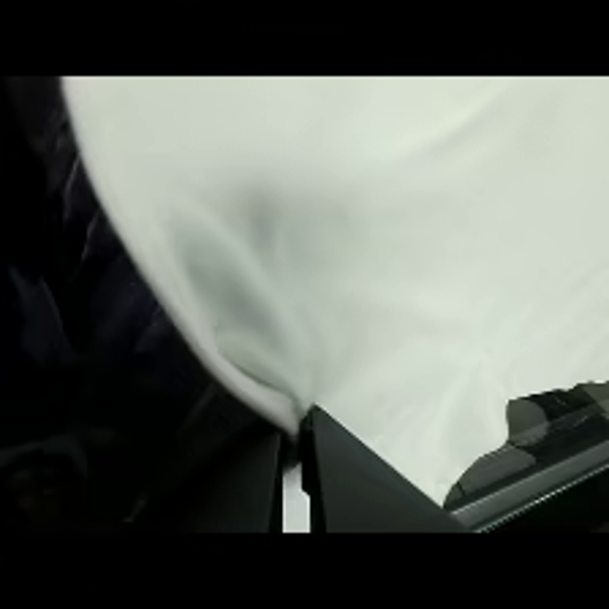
Prompt: camera to the surface at (36,300) distance pls
A. 30.9 centimeters B. 18.1 centimeters C. 52.8 centimeters D. 90.1 centimeters
Response: B

Prompt: Need the farther of the surface at (66,436) and the surface at (80,145) from the camera.
A. the surface at (66,436) B. the surface at (80,145)
Response: A

Prompt: what is distance of the surface at (91,123) to the camera
A. 16.2 centimeters B. 9.5 centimeters C. 27.4 centimeters
Response: A

Prompt: What's the distance from my viewpoint to the surface at (101,197)?
A. 17.4 centimeters B. 11.9 centimeters
Response: A

Prompt: So is the surface at (88,227) further from the camera than 10 centimeters, would you say?
A. Yes B. No
Response: A

Prompt: From where this photo was taken, how far away is the surface at (74,202)?
A. 9.2 centimeters B. 17.1 centimeters
Response: B

